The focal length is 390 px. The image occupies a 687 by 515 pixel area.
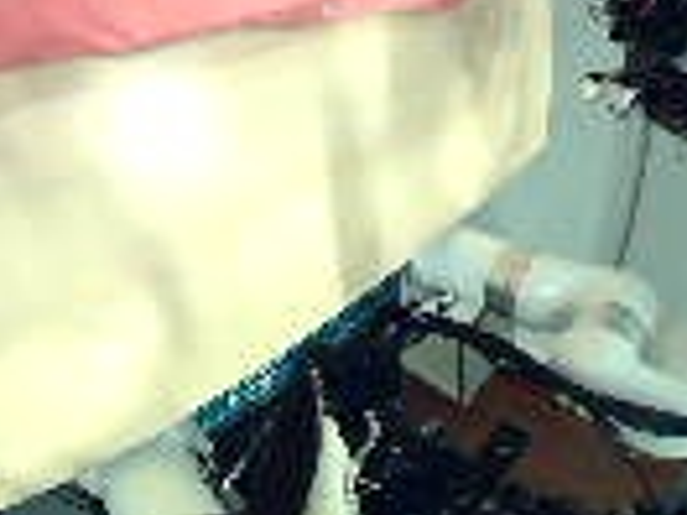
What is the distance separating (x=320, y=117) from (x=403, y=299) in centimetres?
35.2

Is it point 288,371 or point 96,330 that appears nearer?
point 96,330

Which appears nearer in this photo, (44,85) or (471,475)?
(44,85)

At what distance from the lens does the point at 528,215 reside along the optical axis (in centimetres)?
133.6

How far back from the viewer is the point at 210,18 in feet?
0.612

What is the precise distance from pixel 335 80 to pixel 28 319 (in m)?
0.290

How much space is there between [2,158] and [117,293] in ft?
0.383

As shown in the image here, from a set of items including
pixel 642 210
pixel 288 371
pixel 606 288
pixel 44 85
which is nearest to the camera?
pixel 44 85

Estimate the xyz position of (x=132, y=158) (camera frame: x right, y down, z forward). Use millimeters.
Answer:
(-132, -55, 221)

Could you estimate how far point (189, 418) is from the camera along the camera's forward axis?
15.23 inches

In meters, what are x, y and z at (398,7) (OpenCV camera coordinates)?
(0.051, -0.216, 0.298)

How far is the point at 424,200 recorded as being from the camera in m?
0.458

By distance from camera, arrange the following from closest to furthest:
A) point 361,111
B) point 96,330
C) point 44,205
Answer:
1. point 44,205
2. point 96,330
3. point 361,111

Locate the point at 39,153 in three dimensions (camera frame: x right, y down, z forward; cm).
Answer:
(-17.2, -4.8, 18.1)

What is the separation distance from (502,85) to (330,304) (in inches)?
14.98

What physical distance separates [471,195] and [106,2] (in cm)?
49.3

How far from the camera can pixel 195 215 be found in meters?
0.268

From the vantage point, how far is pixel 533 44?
0.532 metres

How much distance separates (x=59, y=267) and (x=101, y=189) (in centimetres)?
5.8

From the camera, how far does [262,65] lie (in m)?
0.253

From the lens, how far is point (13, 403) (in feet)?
0.741

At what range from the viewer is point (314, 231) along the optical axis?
1.165 feet

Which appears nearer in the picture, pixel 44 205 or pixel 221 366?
pixel 44 205
